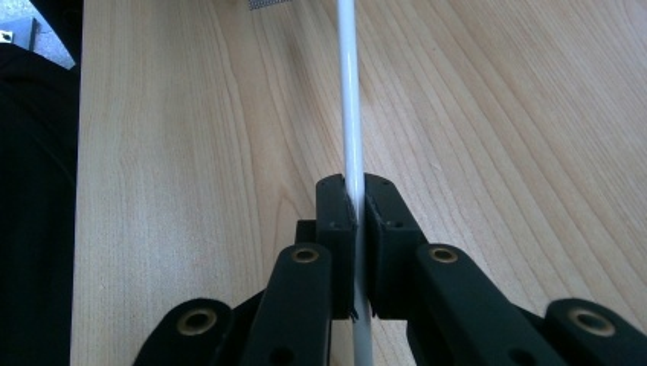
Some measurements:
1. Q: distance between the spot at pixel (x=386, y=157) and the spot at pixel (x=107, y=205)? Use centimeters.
13.8 cm
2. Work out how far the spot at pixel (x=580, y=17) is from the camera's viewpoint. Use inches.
7.7 in
